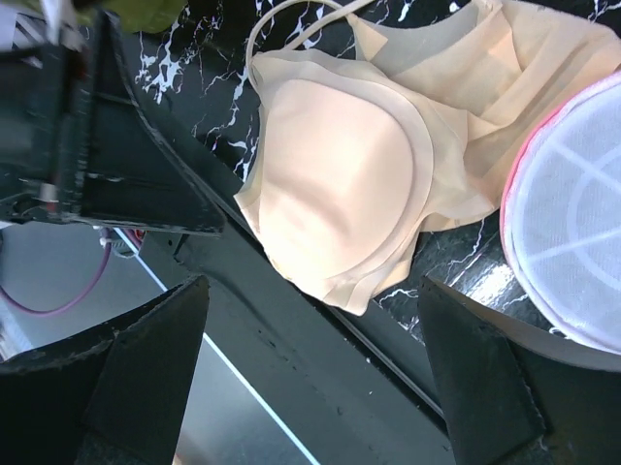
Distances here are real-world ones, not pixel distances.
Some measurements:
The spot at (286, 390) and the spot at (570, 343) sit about 12.1 in from each other.
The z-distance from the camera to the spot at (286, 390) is 14.0 in.
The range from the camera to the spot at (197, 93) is 14.3 in.
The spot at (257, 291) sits 14.1 in from the camera.
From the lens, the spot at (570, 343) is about 3.3 in away.
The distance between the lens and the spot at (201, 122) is 14.4 in.
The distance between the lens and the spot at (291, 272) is 11.2 in.
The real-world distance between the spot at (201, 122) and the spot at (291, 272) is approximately 7.3 in.
